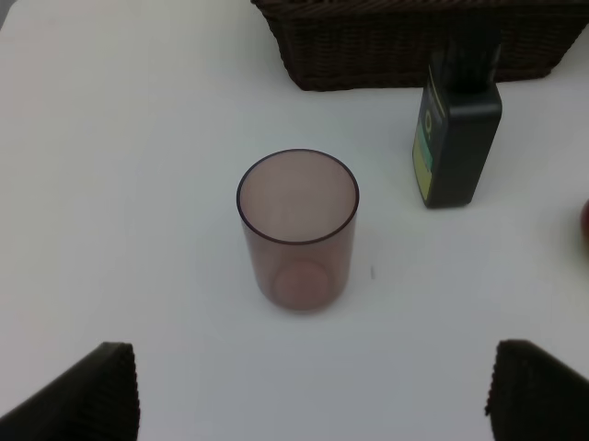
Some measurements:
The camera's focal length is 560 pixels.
For a person facing the camera, which one is on their left, the mauve cup or the dark bottle near (x=461, y=109)? the dark bottle
Scanning the camera image from right to left, does the dark bottle near (x=461, y=109) show up later than the gripper? no
